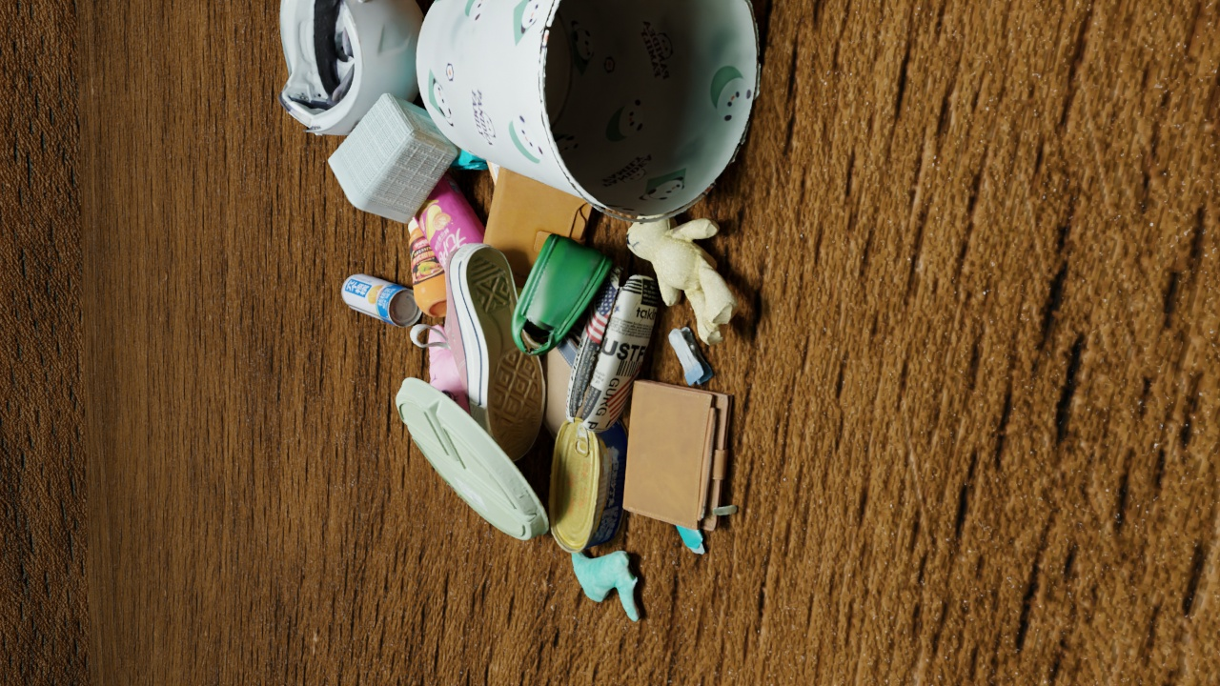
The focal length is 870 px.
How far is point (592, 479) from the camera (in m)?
0.90
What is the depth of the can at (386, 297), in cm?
120.7
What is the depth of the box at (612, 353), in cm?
86.0
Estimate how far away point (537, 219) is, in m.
0.92
